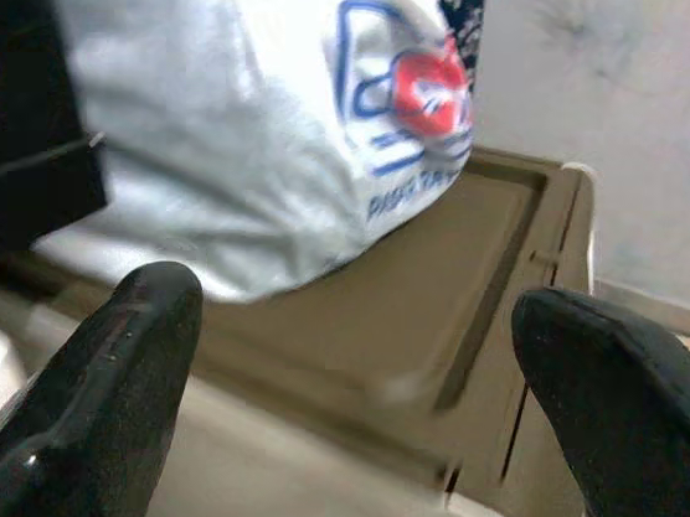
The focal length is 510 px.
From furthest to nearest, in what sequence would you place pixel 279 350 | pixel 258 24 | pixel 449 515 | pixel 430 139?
pixel 430 139
pixel 279 350
pixel 258 24
pixel 449 515

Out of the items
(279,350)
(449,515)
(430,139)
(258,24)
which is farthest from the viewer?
(430,139)

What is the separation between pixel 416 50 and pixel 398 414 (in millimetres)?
191

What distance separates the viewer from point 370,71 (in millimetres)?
272

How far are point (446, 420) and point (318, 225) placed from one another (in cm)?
11.7

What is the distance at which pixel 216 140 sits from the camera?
0.217 metres

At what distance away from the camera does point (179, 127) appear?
8.41 inches

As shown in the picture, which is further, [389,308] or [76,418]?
[389,308]

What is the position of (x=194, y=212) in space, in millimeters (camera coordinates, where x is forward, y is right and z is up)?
(237, -71, 22)

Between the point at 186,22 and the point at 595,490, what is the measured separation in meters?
0.206

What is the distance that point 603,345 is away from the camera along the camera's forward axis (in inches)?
2.89

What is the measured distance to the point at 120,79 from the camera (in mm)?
203

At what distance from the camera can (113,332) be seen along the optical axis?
67 millimetres

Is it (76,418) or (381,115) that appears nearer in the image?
(76,418)

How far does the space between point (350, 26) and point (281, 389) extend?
0.183m

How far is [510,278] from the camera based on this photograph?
0.310 metres

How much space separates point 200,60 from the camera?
0.204m

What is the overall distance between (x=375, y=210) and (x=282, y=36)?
0.381ft

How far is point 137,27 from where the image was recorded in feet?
0.652

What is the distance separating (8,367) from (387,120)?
226mm

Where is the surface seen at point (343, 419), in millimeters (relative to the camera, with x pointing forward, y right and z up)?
(227, -1, -73)

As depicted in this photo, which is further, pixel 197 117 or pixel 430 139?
pixel 430 139

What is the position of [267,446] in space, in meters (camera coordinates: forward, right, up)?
(0.218, -0.034, -0.083)
